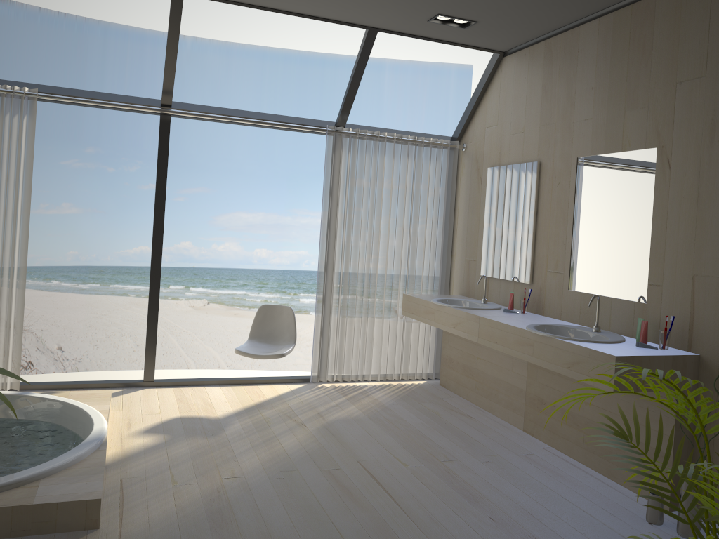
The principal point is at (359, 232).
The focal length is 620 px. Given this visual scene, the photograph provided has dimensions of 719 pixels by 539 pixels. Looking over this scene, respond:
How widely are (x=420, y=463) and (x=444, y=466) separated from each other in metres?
0.13

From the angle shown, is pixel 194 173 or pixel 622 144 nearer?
pixel 622 144

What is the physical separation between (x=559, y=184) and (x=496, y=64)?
130 cm

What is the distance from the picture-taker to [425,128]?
15.4 m

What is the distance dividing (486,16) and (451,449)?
279 cm

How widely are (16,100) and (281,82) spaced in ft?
36.9

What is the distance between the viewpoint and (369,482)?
3.18m

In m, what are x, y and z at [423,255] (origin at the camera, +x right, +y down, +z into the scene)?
(0.54, 0.20, 5.29)

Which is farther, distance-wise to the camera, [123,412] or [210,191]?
[210,191]

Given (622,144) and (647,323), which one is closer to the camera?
(647,323)

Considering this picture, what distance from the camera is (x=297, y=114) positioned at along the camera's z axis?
49.8ft

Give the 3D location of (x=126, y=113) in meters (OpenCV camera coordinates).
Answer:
(-5.29, -2.70, 14.12)

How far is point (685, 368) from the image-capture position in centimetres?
307

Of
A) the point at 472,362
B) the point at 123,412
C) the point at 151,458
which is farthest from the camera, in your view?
the point at 472,362

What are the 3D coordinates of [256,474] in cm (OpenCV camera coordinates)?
(-53, 124, 319)

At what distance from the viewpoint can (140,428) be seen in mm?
3756

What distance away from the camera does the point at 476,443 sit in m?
3.87

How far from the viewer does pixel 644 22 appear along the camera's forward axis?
3.57 m

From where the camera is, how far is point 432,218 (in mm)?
5375

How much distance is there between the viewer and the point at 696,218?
316 cm

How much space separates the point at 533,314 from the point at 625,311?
0.80m

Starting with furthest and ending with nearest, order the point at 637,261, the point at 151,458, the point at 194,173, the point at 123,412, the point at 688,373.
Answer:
the point at 194,173, the point at 123,412, the point at 637,261, the point at 151,458, the point at 688,373

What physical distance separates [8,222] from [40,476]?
7.09ft
